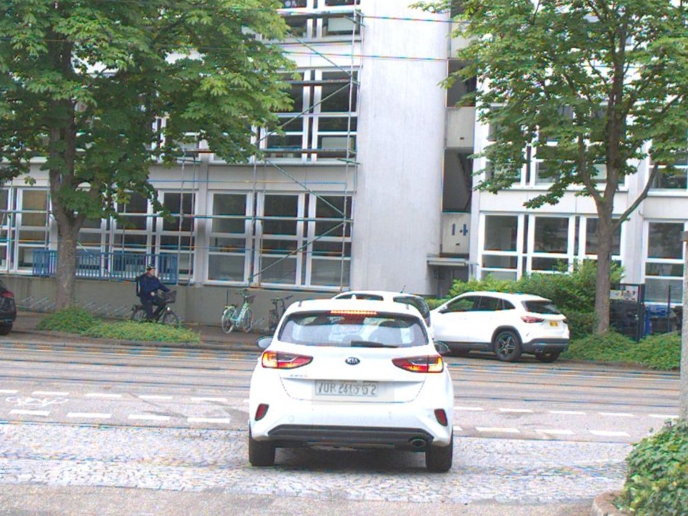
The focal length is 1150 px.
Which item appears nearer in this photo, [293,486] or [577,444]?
[293,486]

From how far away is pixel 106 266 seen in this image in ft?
128

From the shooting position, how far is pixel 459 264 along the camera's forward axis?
41087 mm

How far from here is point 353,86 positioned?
34.9 meters

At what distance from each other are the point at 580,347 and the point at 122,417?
700 inches

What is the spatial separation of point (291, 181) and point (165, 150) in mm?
5438

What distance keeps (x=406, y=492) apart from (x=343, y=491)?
1.72 ft

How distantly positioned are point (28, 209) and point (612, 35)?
24.8 metres

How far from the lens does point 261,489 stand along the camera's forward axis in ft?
28.3

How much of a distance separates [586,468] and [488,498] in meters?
2.31

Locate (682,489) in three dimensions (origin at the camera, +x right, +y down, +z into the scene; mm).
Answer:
(1911, 1243, 6518)

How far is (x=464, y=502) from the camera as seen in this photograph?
861 centimetres

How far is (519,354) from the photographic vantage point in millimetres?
27239

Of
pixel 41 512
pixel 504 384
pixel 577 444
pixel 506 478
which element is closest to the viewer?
pixel 41 512

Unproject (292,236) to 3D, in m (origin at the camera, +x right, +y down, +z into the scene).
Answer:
(-1.62, -0.66, 36.50)

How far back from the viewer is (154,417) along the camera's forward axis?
13.8 meters

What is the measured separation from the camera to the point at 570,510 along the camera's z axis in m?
8.01

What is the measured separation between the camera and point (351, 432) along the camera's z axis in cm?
955

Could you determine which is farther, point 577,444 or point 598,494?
point 577,444

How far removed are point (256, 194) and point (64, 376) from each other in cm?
1981

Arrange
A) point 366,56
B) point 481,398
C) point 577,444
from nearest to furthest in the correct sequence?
1. point 577,444
2. point 481,398
3. point 366,56

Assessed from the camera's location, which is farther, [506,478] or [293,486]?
[506,478]

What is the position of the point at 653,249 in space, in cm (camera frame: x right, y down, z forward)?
(1155, -30, 4328)
